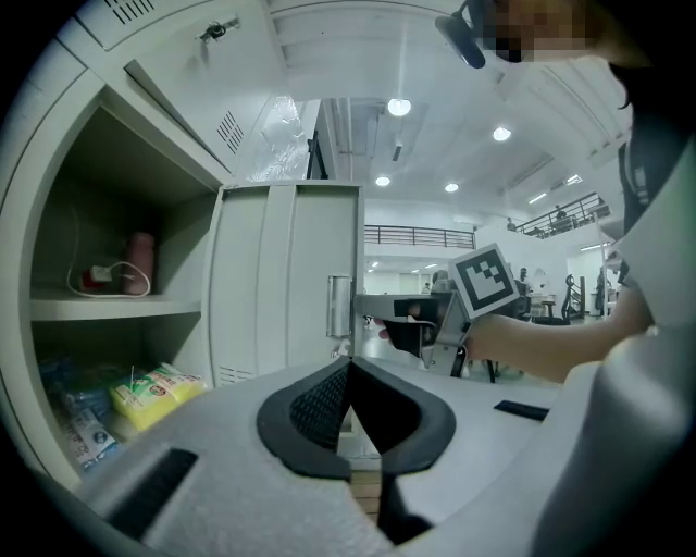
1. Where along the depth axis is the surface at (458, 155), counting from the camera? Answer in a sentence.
In camera coordinates, the surface at (458, 155) has a depth of 3362mm.
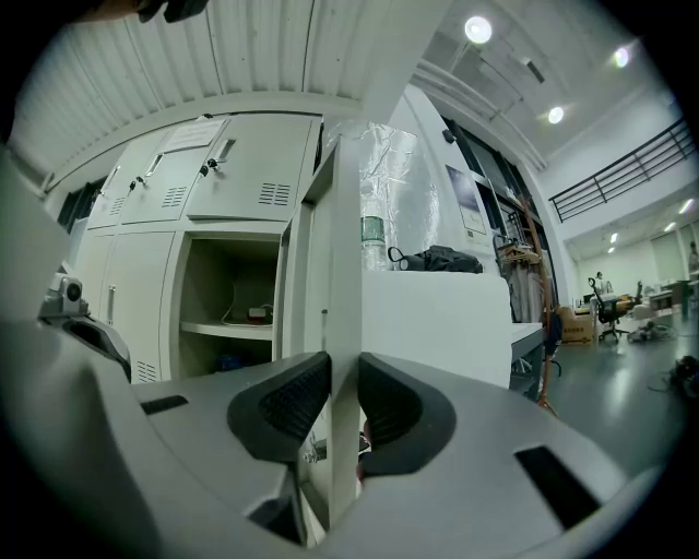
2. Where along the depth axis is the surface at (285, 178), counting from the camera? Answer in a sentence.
In camera coordinates, the surface at (285, 178) has a depth of 362mm.
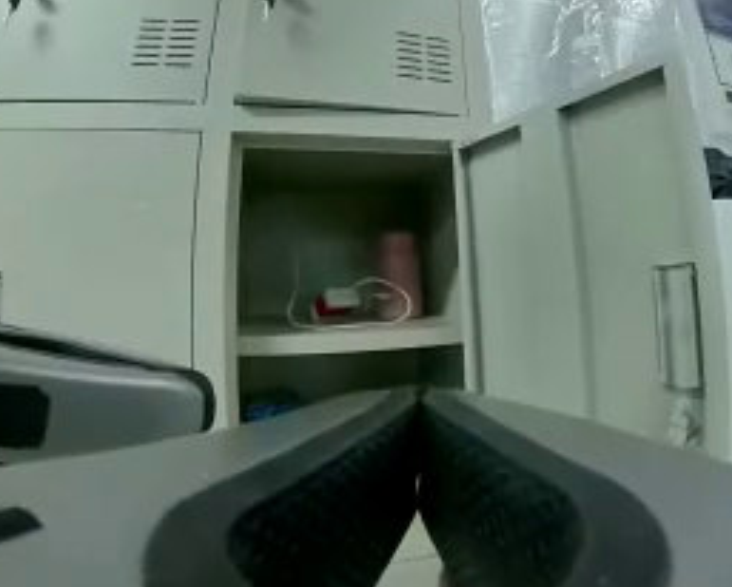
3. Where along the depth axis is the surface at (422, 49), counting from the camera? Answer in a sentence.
In camera coordinates, the surface at (422, 49) has a depth of 438mm.
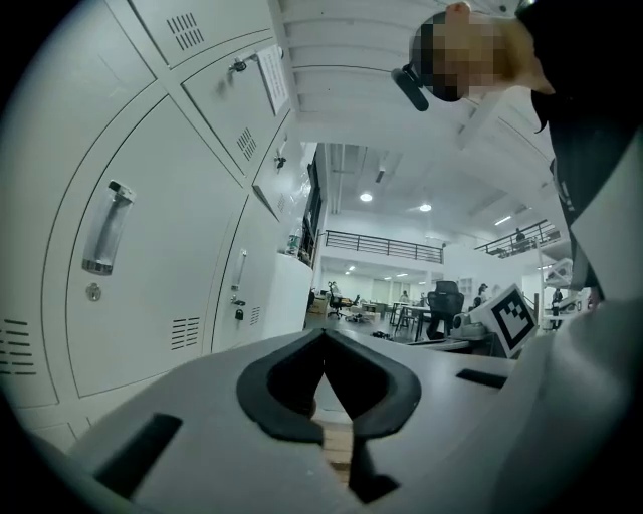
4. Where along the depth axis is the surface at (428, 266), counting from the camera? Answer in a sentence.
In camera coordinates, the surface at (428, 266) has a depth of 4790mm.
